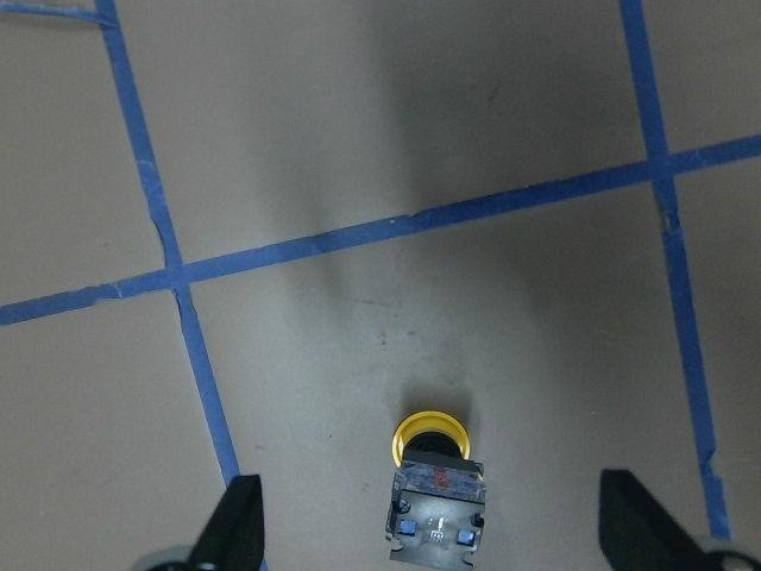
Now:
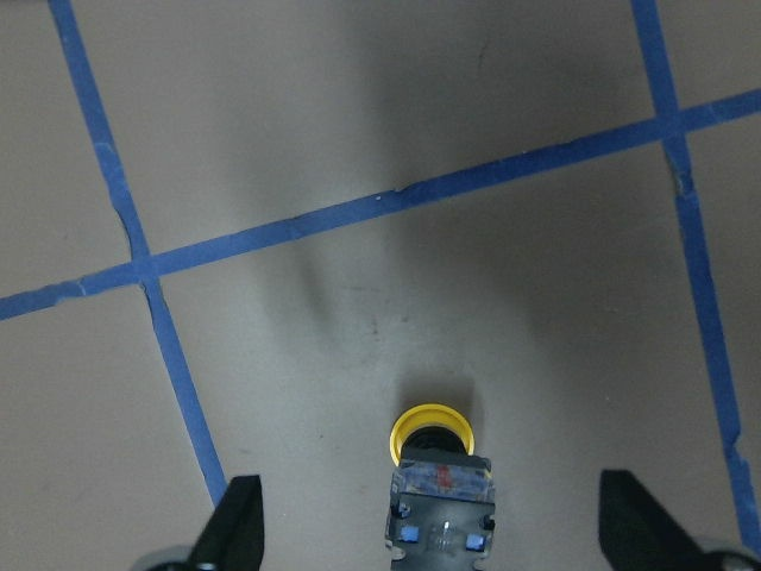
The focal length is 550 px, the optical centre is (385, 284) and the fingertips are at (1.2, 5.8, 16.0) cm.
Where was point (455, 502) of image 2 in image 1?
[449, 500]
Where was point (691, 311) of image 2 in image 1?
[673, 337]
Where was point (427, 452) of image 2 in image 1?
[426, 455]
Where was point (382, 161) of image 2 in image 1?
[397, 188]
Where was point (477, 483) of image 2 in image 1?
[470, 485]
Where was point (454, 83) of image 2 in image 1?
[466, 122]
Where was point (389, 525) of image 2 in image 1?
[390, 518]
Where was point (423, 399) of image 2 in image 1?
[425, 406]
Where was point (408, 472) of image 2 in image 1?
[409, 472]
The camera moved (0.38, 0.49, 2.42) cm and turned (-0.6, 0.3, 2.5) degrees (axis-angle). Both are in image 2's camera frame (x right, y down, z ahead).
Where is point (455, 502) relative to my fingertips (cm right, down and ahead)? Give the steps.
Same point in image 1: (449, 500)
Lens distortion: small
Corrected for the turn = (449, 500) rotated by (0.6, -0.3, -2.5) degrees = (455, 490)
Parallax in y = 490 - 502 = -12 px
Pixels from centre = 490 - 284 = 206 px
Depth = (focal length * move down - pixels from centre * move ahead) / parallax = (550 * 0.49 - 206 * 2.42) / (-12) = (269.5 - 498.52) / (-12) = -229.02 / (-12) = 19.1 cm
Right of the camera = (x - centre x) * depth / focal length = (455 - 385) * 19.1 / 550 = 2.4 cm
Down from the camera = (y - centre y) * depth / focal length = (502 - 284) * 19.1 / 550 = 7.6 cm
Offset = (right, down, depth) - fingertips = (2.4, 7.6, 19.1) - (1.2, 5.8, 16.0) = (1.2, 1.8, 3.1) cm
Would closing now pinch that exact spot? no
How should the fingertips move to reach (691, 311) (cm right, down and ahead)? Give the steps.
Same point in image 1: (673, 337)
Lens distortion: small
Corrected for the turn = (673, 337) rotated by (0.6, -0.3, -2.5) degrees = (671, 319)
Parallax in x = 671 - 691 = -20 px
Pixels from centre = 671 - 385 = 286 px
Depth = (focal length * move right - pixels from centre * move ahead) / parallax = (550 * 0.38 - 286 * 2.42) / (-20) = (209 - 692.12) / (-20) = -483.12 / (-20) = 24.2 cm
Right of the camera = (x - centre x) * depth / focal length = (691 - 385) * 24.2 / 550 = 13.5 cm
Down from the camera = (y - centre y) * depth / focal length = (311 - 284) * 24.2 / 550 = 1.2 cm
Offset = (right, down, depth) - fingertips = (13.5, 1.2, 24.2) - (1.2, 5.8, 16.0) = (12.3, -4.6, 8.2) cm
Would closing now pinch that exact spot? no
